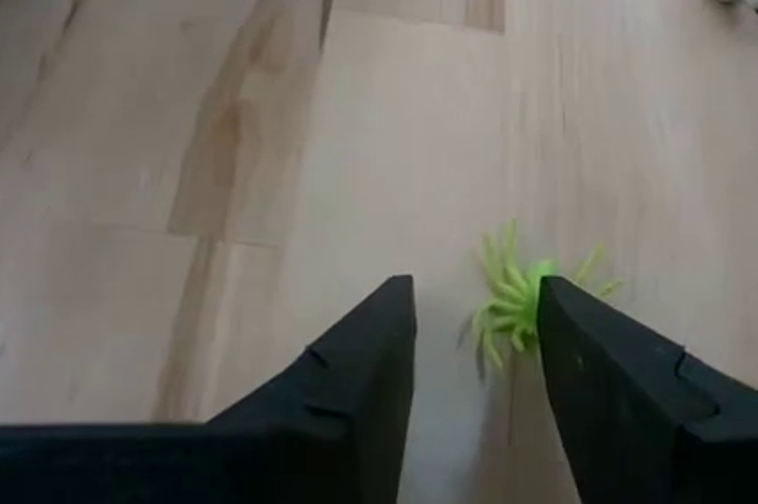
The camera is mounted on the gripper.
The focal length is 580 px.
to point at the tiny lime-green spider near [513, 300] how must the gripper move in left right and up down
[mm]
=> right by 7 millimetres; up by 1 millimetre
how far away is the tiny lime-green spider near [513, 300] from the camera in this shot
[a] 58 millimetres
[b] 30 millimetres
[c] 109 millimetres
=> [c] 109 millimetres
